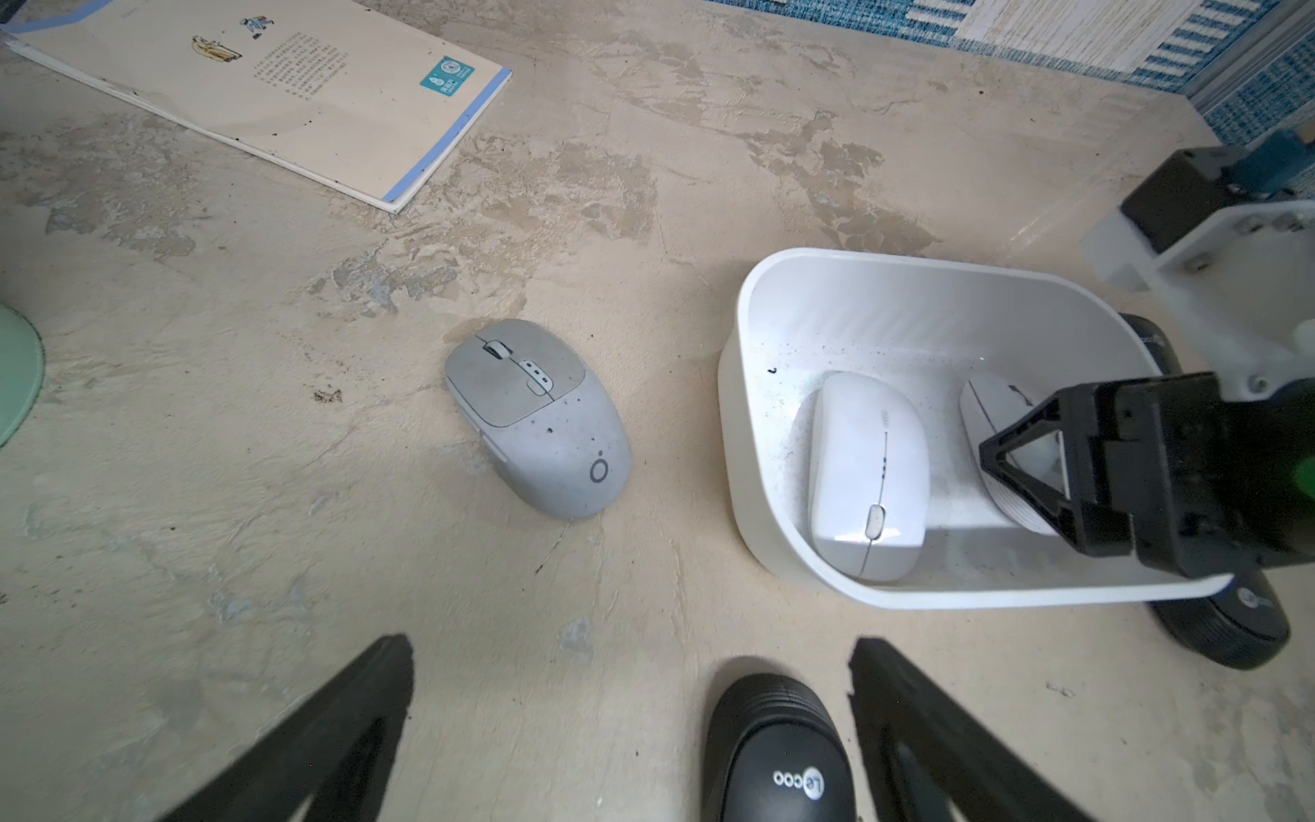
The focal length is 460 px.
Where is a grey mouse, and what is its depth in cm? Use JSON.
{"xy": [531, 398], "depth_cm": 20.8}
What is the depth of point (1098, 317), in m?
0.260
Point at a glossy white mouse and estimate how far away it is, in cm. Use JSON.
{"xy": [870, 466], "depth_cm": 22.9}
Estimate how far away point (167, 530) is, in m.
0.195
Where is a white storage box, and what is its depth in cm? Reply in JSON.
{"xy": [911, 320], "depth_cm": 28.1}
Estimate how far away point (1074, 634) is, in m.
0.248
